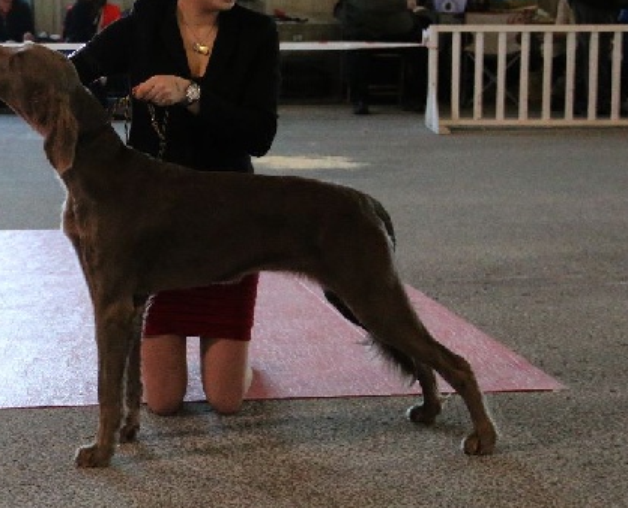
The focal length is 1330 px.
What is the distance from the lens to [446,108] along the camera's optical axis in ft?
30.3

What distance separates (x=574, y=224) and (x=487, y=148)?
94.3 inches

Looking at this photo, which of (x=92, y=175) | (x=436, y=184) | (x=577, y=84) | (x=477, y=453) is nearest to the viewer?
(x=92, y=175)

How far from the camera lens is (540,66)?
963 cm

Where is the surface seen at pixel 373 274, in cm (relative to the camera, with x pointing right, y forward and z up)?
(9, 203, -3)

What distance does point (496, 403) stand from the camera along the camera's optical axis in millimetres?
2532

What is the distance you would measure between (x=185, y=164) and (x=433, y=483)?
25.8 inches

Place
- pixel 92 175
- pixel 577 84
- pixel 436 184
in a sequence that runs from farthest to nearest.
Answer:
1. pixel 577 84
2. pixel 436 184
3. pixel 92 175

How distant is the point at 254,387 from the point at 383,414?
0.94ft

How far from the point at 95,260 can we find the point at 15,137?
5537mm

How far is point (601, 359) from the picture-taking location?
2.86 m

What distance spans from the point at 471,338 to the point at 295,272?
3.44 ft

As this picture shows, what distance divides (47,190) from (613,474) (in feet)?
11.9

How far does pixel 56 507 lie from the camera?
1.94 metres

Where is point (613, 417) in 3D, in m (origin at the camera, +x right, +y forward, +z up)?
(0.55, 2.45, -0.30)

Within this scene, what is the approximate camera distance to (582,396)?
259cm

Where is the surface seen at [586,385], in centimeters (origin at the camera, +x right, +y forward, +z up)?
(54, 266, -26)

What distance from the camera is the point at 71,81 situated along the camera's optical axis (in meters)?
1.76

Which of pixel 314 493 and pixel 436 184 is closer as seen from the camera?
pixel 314 493

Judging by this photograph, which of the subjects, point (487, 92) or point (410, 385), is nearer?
point (410, 385)

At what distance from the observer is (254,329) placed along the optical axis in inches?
118

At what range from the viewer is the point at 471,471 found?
215cm

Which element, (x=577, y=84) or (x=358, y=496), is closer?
(x=358, y=496)
